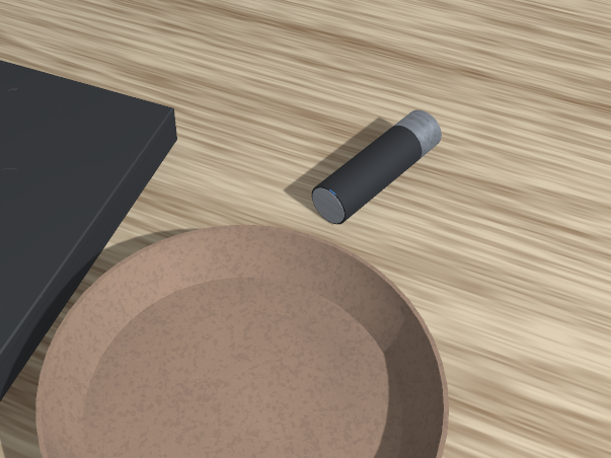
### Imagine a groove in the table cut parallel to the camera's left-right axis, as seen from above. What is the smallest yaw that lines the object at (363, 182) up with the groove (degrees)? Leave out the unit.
48

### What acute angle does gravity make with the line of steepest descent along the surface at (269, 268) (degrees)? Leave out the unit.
35

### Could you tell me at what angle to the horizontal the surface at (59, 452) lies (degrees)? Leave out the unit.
60

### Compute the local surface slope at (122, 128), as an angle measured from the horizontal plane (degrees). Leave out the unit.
0

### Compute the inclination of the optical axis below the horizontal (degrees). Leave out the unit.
50

